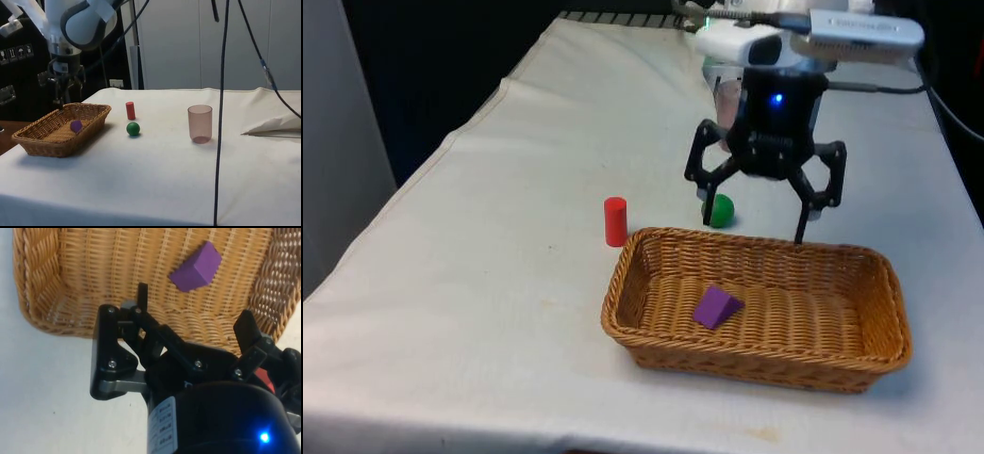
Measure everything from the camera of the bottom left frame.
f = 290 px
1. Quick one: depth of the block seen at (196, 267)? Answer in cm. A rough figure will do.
30 cm from the camera.
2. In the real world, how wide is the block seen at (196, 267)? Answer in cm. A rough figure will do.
Maybe 4 cm.
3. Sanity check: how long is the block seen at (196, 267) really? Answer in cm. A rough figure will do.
6 cm.
